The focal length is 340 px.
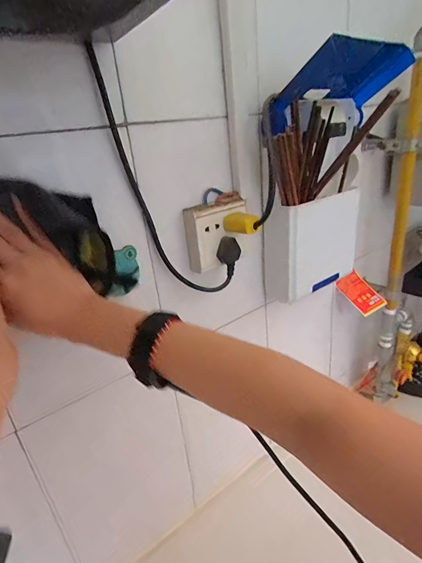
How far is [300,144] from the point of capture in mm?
448

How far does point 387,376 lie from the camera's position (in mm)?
776

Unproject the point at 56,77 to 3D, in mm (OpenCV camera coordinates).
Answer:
(-147, -193, 321)

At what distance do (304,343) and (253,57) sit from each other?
56.8cm

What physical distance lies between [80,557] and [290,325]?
1.814ft

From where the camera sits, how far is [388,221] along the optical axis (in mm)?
757

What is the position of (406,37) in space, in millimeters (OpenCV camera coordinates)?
(322, -401, 556)

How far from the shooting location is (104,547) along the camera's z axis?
1.757ft

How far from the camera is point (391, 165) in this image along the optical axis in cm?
66.9

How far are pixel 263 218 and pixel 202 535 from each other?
539mm

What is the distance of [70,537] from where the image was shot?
527mm

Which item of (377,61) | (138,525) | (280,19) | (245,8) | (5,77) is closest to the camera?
(5,77)

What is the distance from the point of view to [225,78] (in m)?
0.416

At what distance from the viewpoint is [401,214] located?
62.9cm

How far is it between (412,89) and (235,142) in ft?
1.129

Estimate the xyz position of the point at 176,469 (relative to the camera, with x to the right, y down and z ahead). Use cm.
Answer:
(-6.3, 34.2, 61.5)

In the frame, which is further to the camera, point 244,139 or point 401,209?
point 401,209

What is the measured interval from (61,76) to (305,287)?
56.0cm

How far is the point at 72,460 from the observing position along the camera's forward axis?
0.568 m

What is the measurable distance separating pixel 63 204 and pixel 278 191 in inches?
11.00

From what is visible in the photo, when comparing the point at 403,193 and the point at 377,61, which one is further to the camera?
the point at 403,193

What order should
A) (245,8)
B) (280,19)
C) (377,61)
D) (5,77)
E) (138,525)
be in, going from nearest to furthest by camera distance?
(5,77)
(245,8)
(377,61)
(138,525)
(280,19)

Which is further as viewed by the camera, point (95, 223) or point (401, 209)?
point (401, 209)
